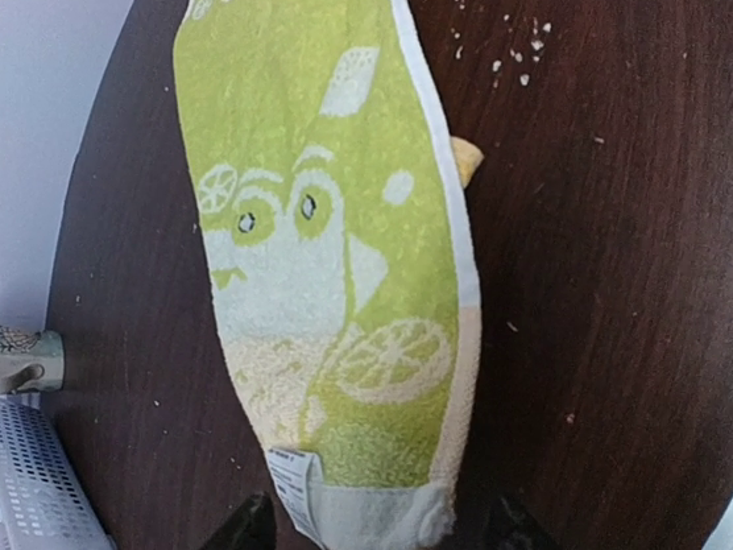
Q1. Is the point at 137,263 nearer than 70 cm to the camera or not?
A: No
B: Yes
A1. B

Q2. Is the distance from the camera to the point at 289,322 smaller than the distance from the camera to the point at 158,356?
A: No
B: Yes
A2. B

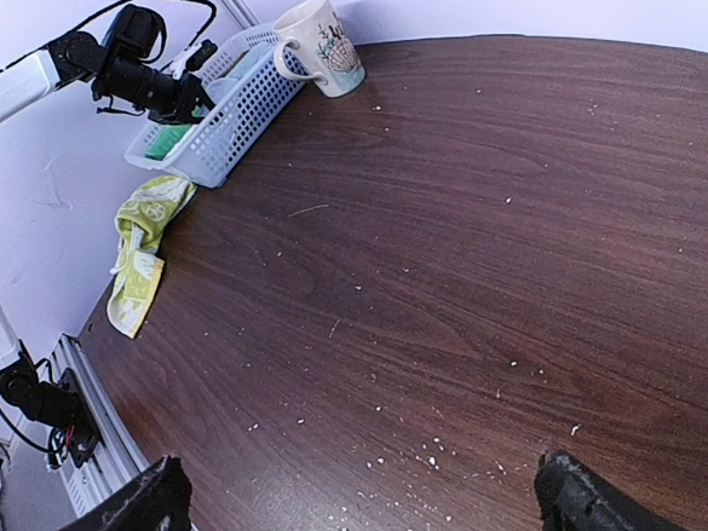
Q3. Is the point at 197,423 nearer than 16 cm to the camera or not?
A: Yes
B: No
A3. B

Q4. Is the distance from the camera to the point at 69,62 smaller than the distance from the camera to the point at 211,208?
A: Yes
B: No
A4. A

